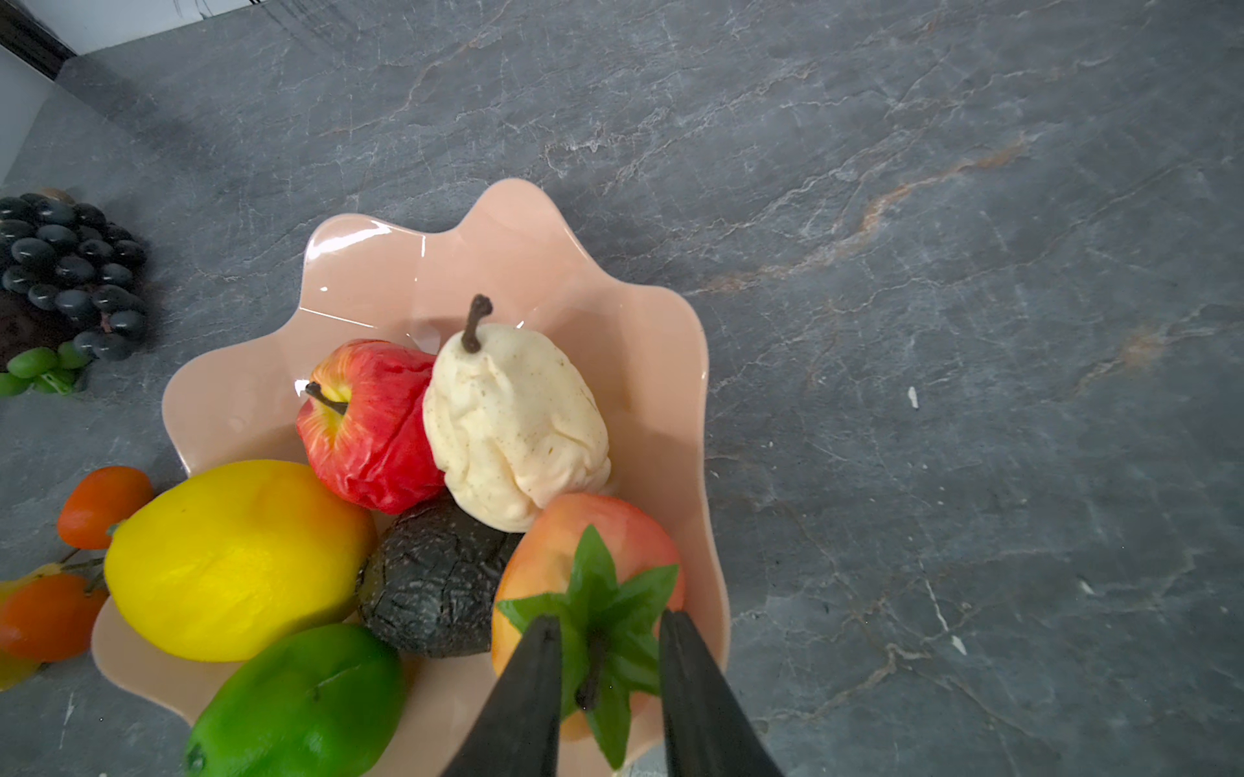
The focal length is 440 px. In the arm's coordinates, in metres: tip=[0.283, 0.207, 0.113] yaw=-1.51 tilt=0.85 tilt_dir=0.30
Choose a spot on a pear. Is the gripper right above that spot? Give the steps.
Pear: pixel (519, 431)
Where the gripper would land: (611, 628)
Gap right in the picture ≈ -0.027 m
Gap up in the picture ≈ 0.047 m
Picture right, in the arm's axes = (cos(yaw), sin(yaw)) = (cos(-1.51), sin(-1.51)) = (0.061, -0.998)
Picture up, in the arm's axes = (-sin(yaw), cos(yaw)) = (0.998, 0.061)
Move = gap right × picture right + gap up × picture up = -0.027 × (0.061, -0.998) + 0.047 × (0.998, 0.061) = (0.045, 0.030) m
New position = tip + move = (0.283, 0.207) + (0.045, 0.030) = (0.328, 0.237) m
Distance to move = √(0.045² + 0.030²) = 0.054 m
Lined up (within 0.02 m)? 0.054 ≥ 0.02, so no
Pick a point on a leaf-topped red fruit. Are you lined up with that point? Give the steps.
Leaf-topped red fruit: pixel (578, 544)
Where the gripper would land: (611, 628)
Gap right in the picture ≈ -0.007 m
Gap up in the picture ≈ 0.017 m
Picture right, in the arm's axes = (cos(yaw), sin(yaw)) = (cos(-1.51), sin(-1.51)) = (0.061, -0.998)
Picture up, in the arm's axes = (-sin(yaw), cos(yaw)) = (0.998, 0.061)
Move = gap right × picture right + gap up × picture up = -0.007 × (0.061, -0.998) + 0.017 × (0.998, 0.061) = (0.017, 0.008) m
New position = tip + move = (0.283, 0.207) + (0.017, 0.008) = (0.300, 0.215) m
Distance to move = √(0.017² + 0.008²) = 0.019 m
Lined up (within 0.02 m)? 0.019 < 0.02, so yes
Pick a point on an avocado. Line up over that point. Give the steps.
Avocado: pixel (438, 578)
Where the gripper would land: (611, 628)
Gap right in the picture ≈ -0.070 m
Gap up in the picture ≈ 0.008 m
Picture right, in the arm's axes = (cos(yaw), sin(yaw)) = (cos(-1.51), sin(-1.51)) = (0.061, -0.998)
Picture up, in the arm's axes = (-sin(yaw), cos(yaw)) = (0.998, 0.061)
Move = gap right × picture right + gap up × picture up = -0.070 × (0.061, -0.998) + 0.008 × (0.998, 0.061) = (0.004, 0.070) m
New position = tip + move = (0.283, 0.207) + (0.004, 0.070) = (0.287, 0.277) m
Distance to move = √(0.004² + 0.070²) = 0.070 m
Already lined up (within 0.02 m)? 0.070 ≥ 0.02, so no
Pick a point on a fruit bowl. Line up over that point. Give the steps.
Fruit bowl: pixel (376, 269)
Where the gripper would land: (611, 628)
Gap right in the picture ≈ -0.127 m
Gap up in the picture ≈ 0.140 m
Picture right, in the arm's axes = (cos(yaw), sin(yaw)) = (cos(-1.51), sin(-1.51)) = (0.061, -0.998)
Picture up, in the arm's axes = (-sin(yaw), cos(yaw)) = (0.998, 0.061)
Move = gap right × picture right + gap up × picture up = -0.127 × (0.061, -0.998) + 0.140 × (0.998, 0.061) = (0.132, 0.135) m
New position = tip + move = (0.283, 0.207) + (0.132, 0.135) = (0.415, 0.342) m
Distance to move = √(0.132² + 0.135²) = 0.189 m
Already lined up (within 0.02 m)? 0.189 ≥ 0.02, so no
